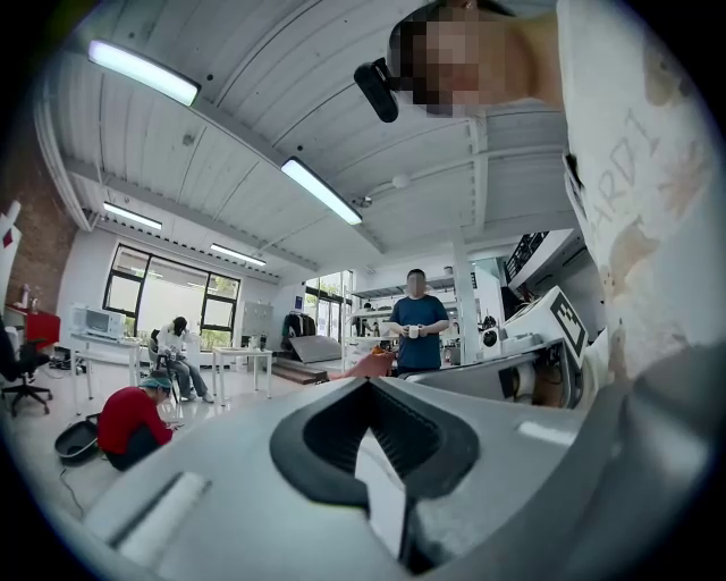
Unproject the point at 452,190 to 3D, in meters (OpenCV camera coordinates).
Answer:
(1.166, -1.366, 1.955)

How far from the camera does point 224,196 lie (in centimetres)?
188.9

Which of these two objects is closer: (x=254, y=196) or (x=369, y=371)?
(x=369, y=371)

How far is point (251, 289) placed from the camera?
4.519 meters

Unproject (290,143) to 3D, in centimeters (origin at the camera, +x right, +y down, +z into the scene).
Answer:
(-76.0, -152.4, 134.9)

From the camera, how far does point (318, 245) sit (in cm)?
349.9

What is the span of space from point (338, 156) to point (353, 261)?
2490mm

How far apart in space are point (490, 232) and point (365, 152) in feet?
7.970

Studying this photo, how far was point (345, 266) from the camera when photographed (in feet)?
13.236

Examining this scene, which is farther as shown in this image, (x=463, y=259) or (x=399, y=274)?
(x=399, y=274)

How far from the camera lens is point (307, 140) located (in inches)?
52.77

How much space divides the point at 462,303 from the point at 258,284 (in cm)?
529.0

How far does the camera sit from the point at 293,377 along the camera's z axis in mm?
3328

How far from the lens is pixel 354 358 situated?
2.871 m

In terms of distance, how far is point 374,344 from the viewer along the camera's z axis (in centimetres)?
284.4

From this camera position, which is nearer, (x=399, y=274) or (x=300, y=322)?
(x=300, y=322)

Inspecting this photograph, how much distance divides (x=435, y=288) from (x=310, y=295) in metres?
4.575
